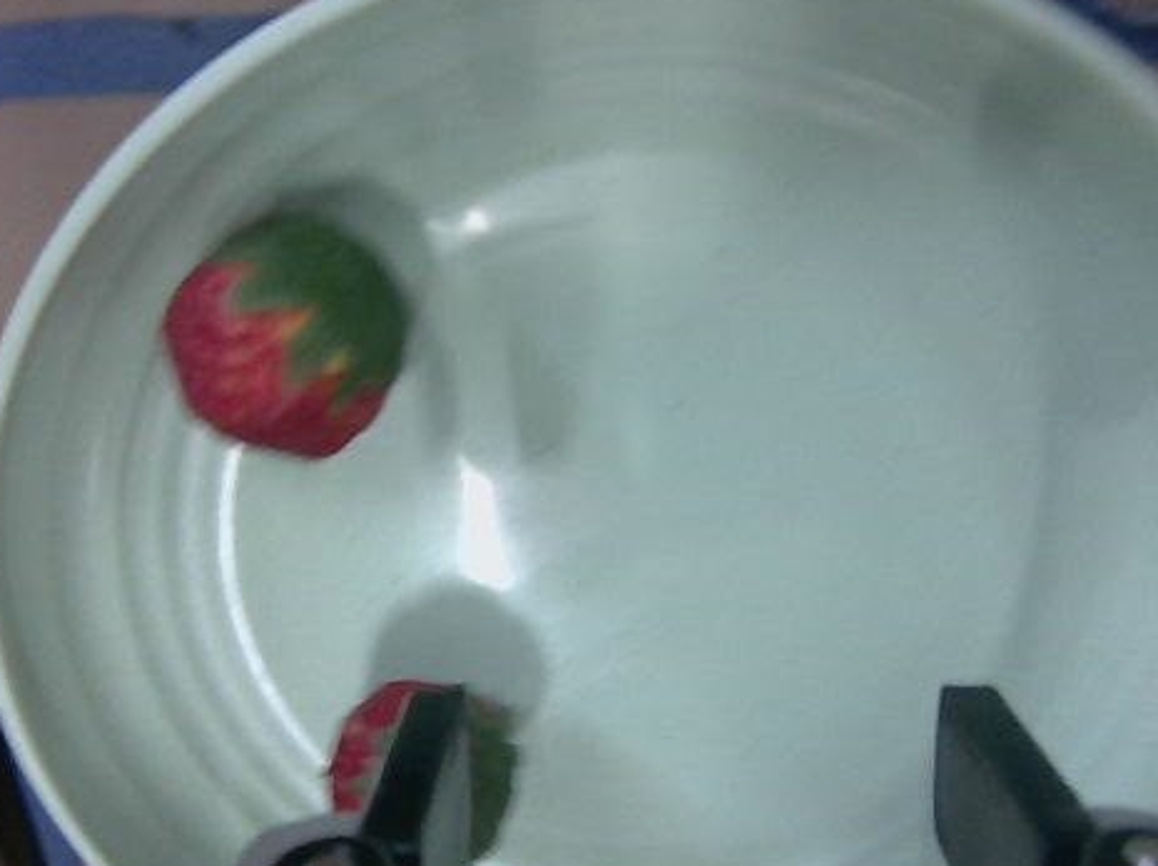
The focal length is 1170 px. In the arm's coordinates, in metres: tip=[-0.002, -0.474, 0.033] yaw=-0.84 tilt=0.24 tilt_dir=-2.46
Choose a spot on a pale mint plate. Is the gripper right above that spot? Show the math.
Pale mint plate: at (862, 367)
Going straight down, the gripper lands at: (697, 597)
Gap right in the picture ≈ 0.025 m
Gap up in the picture ≈ 0.040 m
Picture right, in the arm's axes = (cos(yaw), sin(yaw)) = (cos(-0.84), sin(-0.84)) = (0.667, -0.745)
Picture up, in the arm's axes = (-sin(yaw), cos(yaw)) = (0.745, 0.667)
Move = gap right × picture right + gap up × picture up = 0.025 × (0.667, -0.745) + 0.040 × (0.745, 0.667) = (0.046, 0.008) m
Target = tip + move = (-0.002, -0.474) + (0.046, 0.008) = (0.044, -0.466) m
Length of the move = √(0.046² + 0.008²) = 0.047 m
Lined up (within 0.02 m)? 0.047 ≥ 0.02, so no
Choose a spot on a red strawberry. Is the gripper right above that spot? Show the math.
Red strawberry: at (287, 324)
Going straight down, the gripper lands at: (697, 597)
Gap right in the picture ≈ -0.051 m
Gap up in the picture ≈ 0.057 m
Picture right, in the arm's axes = (cos(yaw), sin(yaw)) = (cos(-0.84), sin(-0.84)) = (0.667, -0.745)
Picture up, in the arm's axes = (-sin(yaw), cos(yaw)) = (0.745, 0.667)
Move = gap right × picture right + gap up × picture up = -0.051 × (0.667, -0.745) + 0.057 × (0.745, 0.667) = (0.008, 0.076) m
Target = tip + move = (-0.002, -0.474) + (0.008, 0.076) = (0.006, -0.398) m
Length of the move = √(0.008² + 0.076²) = 0.076 m
Lined up (within 0.02 m)? 0.076 ≥ 0.02, so no
